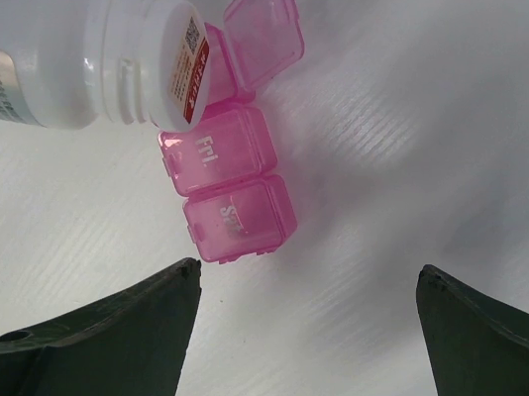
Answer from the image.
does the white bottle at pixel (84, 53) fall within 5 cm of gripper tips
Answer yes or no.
No

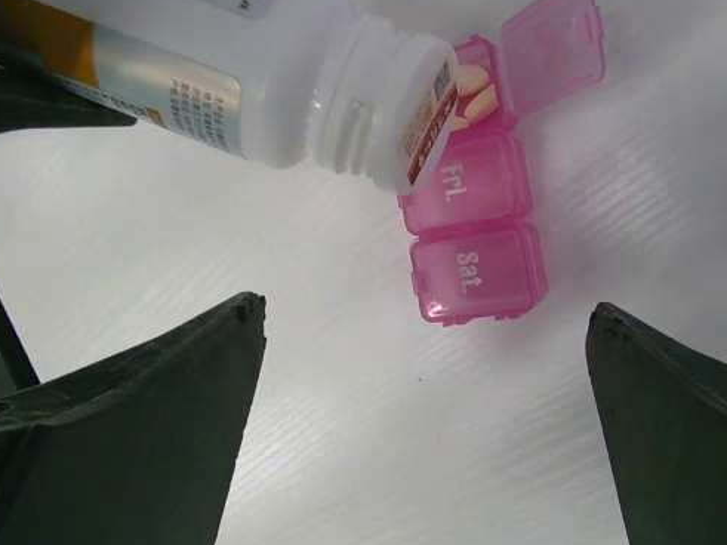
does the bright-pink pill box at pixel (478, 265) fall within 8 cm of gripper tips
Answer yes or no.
Yes

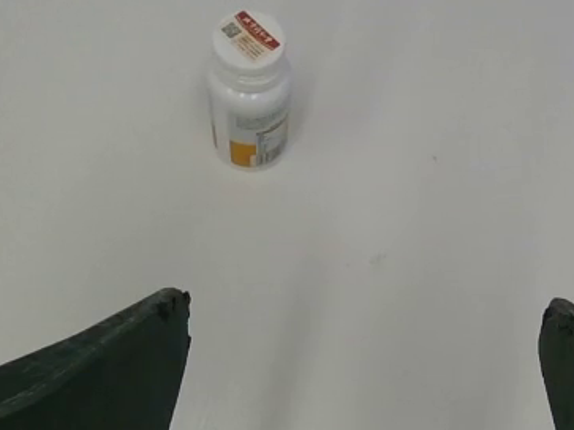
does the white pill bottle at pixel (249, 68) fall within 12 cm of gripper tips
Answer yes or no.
No

